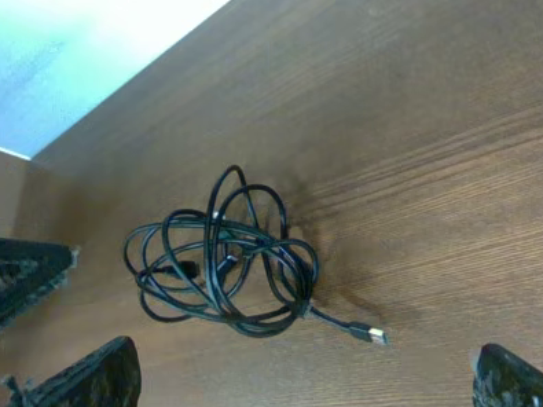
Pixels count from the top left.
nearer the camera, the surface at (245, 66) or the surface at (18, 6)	surface at (245, 66)
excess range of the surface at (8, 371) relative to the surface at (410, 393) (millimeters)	480
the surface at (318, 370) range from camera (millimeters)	395
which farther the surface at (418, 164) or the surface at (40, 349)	surface at (40, 349)
